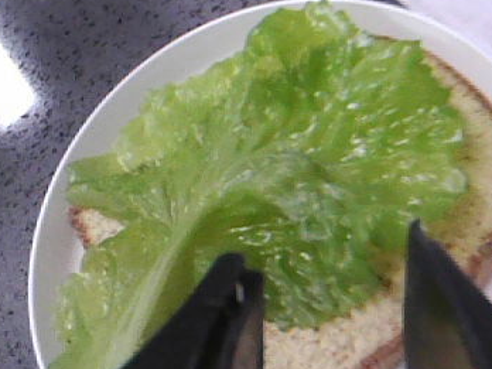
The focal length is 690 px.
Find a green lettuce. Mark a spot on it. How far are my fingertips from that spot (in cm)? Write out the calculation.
Where the fingertips would meet: at (334, 300), depth: about 11.7 cm
Green lettuce: at (297, 154), depth: about 21.6 cm
Forward = object depth - fingertip depth = 21.6 - 11.7 = 9.9 cm
Right of the fingertips: about -0.9 cm
Down from the fingertips: about -1.8 cm
Distance = sqrt(forward^2 + right^2 + down^2) = sqrt(9.9^2 + (-0.9)^2 + (-1.8)^2) = 10.1 cm
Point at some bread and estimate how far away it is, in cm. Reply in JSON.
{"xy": [315, 366], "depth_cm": 20.8}
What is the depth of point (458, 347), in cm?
8.1
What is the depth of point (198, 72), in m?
0.277
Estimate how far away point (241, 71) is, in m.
0.243
